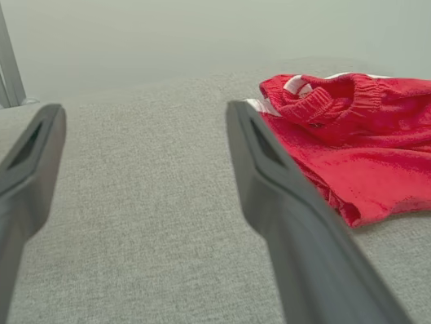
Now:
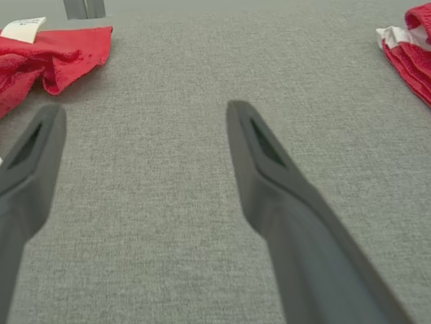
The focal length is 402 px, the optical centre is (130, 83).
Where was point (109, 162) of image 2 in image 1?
hidden
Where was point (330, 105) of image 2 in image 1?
[197, 175]
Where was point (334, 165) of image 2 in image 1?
[195, 230]
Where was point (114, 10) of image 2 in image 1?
[33, 92]
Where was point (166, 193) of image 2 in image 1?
[51, 278]
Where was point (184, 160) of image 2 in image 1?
[69, 244]
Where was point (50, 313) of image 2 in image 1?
out of view
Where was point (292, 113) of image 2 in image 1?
[165, 186]
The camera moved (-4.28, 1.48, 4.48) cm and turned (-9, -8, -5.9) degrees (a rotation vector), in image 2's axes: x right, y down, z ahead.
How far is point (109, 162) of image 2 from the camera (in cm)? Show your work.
Same point in image 1: hidden, so can't triangulate
Estimated depth ≈ 24.4 cm
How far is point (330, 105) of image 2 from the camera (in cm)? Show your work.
Same point in image 1: (197, 175)
Lens distortion: small
Without the rotation = (197, 175) rotated by (9, 8, 5.9) degrees = (247, 122)
Disparity in x = 247 - 330 = -83 px
Pixels from centre = 247 - 130 = 117 px
Depth = (focal length × move right - pixels from centre × move ahead) / disparity = (402 × (-4.28) - 117 × 4.48) / (-83) = (-1720.56 - 524.16) / (-83) = -2244.72 / (-83) = 27.0 cm
